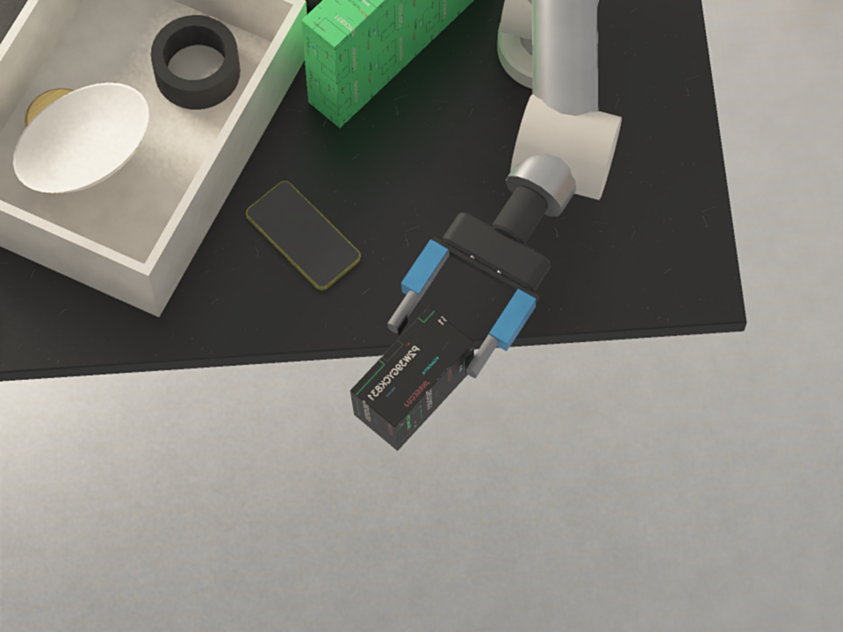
Find the distance between the box at pixel (412,378) and the camera. Report lengths in m. Just the number. Answer: 2.44
I need to know: is the phone at pixel (303,235) over 2 metres from the camera? Answer: Yes.
Find the distance between the bowl at pixel (81,138) and the camera. Report lengths in m. Just the number. Answer: 2.79
Find the real distance, not the image one, between the spot at pixel (401,428) and the phone at pixel (303,235). Report lengths in m. Just the number. Answer: 0.41
Is the spot at pixel (352,100) further away from the camera than the spot at pixel (506,489)? Answer: No.
Need depth of the spot at pixel (329,596) from the camera. Report lengths in m. Just the number. Answer: 3.48
